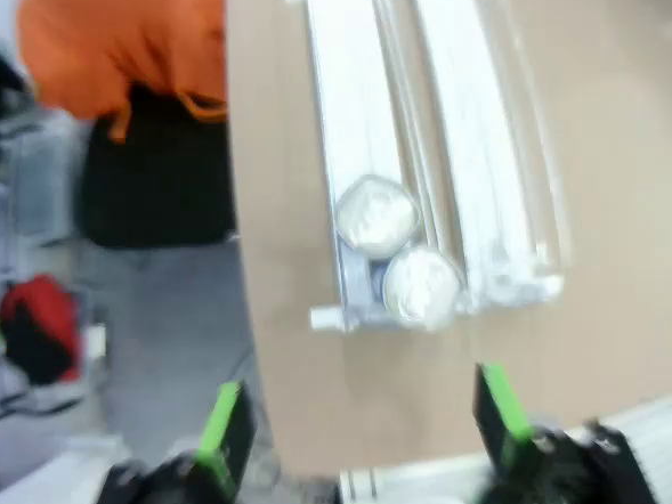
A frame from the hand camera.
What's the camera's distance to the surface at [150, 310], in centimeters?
~133.1 centimeters.
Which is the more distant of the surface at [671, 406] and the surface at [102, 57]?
The surface at [102, 57].
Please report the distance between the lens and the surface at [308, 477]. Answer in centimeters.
~37.6 centimeters.
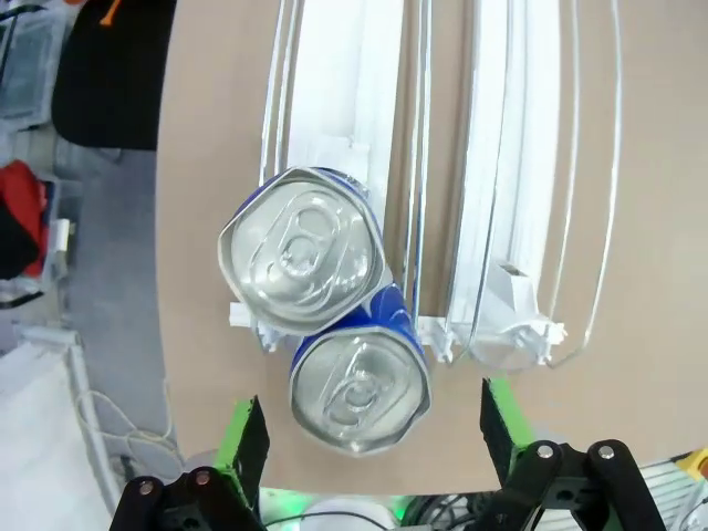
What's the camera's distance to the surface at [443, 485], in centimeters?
~32.2 centimeters.
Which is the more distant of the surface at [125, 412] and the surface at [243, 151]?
The surface at [125, 412].
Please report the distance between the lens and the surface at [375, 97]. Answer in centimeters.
~23.4 centimeters.
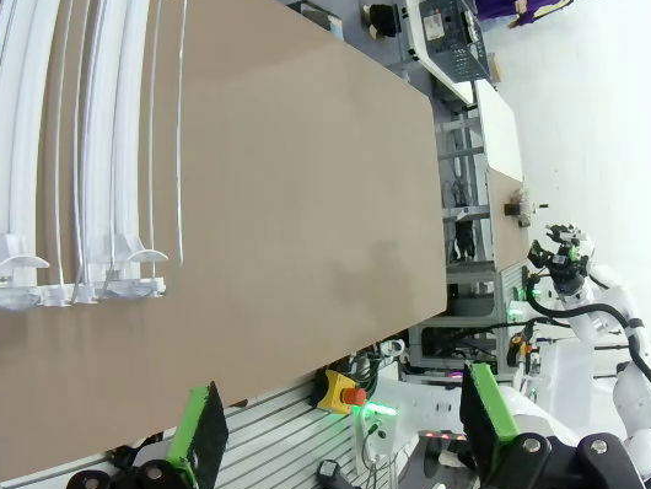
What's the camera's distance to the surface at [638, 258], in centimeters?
~347.2 centimeters.
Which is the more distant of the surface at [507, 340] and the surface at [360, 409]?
The surface at [507, 340].
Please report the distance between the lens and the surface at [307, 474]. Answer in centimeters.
~85.1 centimeters.
